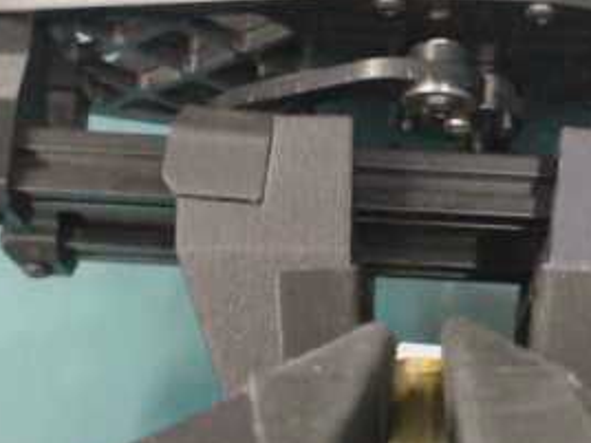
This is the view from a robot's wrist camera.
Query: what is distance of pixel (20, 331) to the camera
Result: 10.9 in.
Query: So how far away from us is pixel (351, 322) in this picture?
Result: 7.9 in.
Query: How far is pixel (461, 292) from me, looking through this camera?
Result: 11.0 in.
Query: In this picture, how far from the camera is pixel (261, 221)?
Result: 8.0 in.
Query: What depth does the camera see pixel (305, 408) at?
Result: 4.8 in.
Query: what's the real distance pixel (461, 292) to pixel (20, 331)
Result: 3.3 in.
